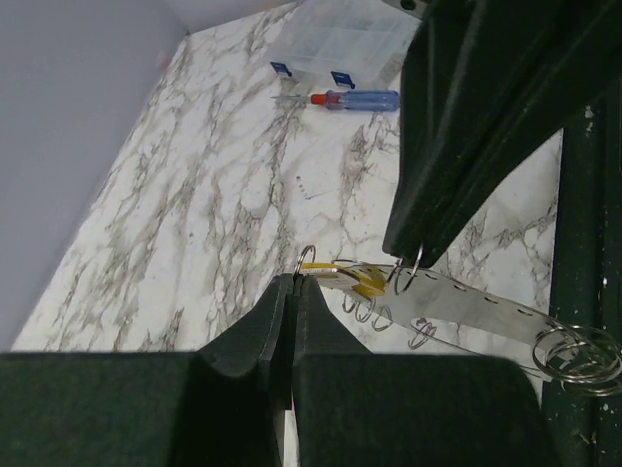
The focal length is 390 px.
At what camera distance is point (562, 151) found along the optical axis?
348 millimetres

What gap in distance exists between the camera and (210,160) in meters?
0.58

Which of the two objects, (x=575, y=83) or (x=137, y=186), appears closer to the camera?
(x=575, y=83)

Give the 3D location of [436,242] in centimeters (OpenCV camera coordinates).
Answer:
(4.1, 0.3, 12.6)

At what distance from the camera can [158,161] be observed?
652 millimetres

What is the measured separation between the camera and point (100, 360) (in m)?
0.03

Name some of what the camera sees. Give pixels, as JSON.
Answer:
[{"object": "thin silvery wire keyring", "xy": [306, 258]}, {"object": "clear plastic compartment box", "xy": [353, 27]}]

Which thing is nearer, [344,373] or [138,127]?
[344,373]

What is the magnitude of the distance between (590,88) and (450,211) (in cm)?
4.7

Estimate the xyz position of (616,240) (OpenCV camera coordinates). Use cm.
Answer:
(23.2, 0.5, 29.2)

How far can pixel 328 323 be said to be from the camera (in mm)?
98

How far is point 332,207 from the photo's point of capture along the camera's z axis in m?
0.43

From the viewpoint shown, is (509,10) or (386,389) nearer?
(386,389)

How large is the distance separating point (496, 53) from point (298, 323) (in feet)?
0.27

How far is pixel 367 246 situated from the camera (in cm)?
38.9

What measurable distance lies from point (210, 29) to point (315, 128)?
44.9cm

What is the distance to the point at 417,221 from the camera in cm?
12.4

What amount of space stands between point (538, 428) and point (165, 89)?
84.5 cm
